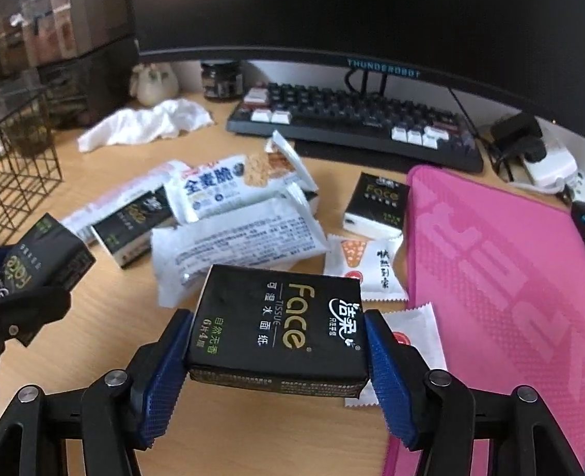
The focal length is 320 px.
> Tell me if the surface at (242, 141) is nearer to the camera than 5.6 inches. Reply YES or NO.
NO
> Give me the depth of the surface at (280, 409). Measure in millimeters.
The camera is 159 millimeters from the surface at (280, 409).
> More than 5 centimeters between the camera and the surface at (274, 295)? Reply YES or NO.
YES
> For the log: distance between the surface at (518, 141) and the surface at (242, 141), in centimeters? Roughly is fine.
That's roughly 35 centimeters.
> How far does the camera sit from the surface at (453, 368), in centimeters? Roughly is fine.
Depth: 17 centimeters.
